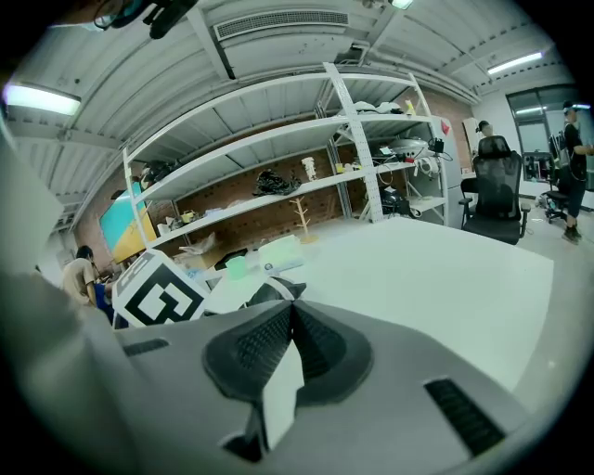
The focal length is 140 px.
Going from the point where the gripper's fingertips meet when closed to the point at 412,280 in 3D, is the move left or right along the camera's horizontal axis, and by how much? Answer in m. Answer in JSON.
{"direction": "right", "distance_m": 0.235}

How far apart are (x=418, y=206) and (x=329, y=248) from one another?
1.248 meters

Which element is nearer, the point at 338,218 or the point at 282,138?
the point at 282,138

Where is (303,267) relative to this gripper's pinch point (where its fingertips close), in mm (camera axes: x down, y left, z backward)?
(49, -33, -301)

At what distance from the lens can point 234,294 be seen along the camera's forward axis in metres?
0.366

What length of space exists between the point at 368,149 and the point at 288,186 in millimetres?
682

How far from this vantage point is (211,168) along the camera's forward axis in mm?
1013

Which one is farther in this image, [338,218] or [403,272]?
[338,218]

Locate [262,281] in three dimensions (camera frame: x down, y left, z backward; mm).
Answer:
(143, 95, -397)

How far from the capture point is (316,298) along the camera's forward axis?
0.268 metres

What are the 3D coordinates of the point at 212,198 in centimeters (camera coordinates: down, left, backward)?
(-41.9, 97.7, -150.4)

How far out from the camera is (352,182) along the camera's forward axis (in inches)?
61.98

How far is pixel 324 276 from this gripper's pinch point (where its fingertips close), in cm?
24.8

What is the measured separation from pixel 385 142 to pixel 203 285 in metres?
3.050

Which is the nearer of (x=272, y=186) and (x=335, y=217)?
(x=272, y=186)

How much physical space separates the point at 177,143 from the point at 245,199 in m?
0.944

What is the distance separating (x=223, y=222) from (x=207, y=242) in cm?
47.0

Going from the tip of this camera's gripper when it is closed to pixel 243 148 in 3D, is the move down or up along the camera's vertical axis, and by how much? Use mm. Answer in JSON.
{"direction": "up", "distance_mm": 689}

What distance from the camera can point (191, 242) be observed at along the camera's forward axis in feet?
5.226

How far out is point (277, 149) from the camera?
3.877ft

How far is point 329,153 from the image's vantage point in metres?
1.423

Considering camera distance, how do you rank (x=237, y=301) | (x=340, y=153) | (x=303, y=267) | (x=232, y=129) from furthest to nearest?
1. (x=340, y=153)
2. (x=232, y=129)
3. (x=303, y=267)
4. (x=237, y=301)

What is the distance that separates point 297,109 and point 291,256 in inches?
62.41

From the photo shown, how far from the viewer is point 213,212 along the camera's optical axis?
1044mm

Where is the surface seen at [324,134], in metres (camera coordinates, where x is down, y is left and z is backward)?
(-0.864, -0.264, -1.070)

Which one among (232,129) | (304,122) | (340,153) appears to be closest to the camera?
(304,122)

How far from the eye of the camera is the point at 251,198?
1.541 metres
